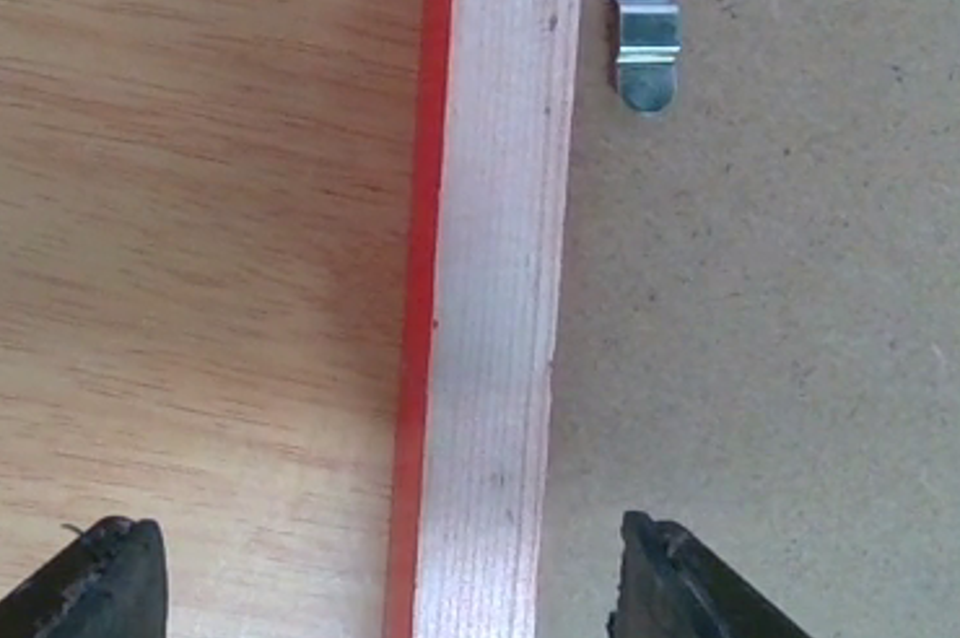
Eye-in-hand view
| the pale wooden rail at column 504, row 252 horizontal side vs hand | Right. |
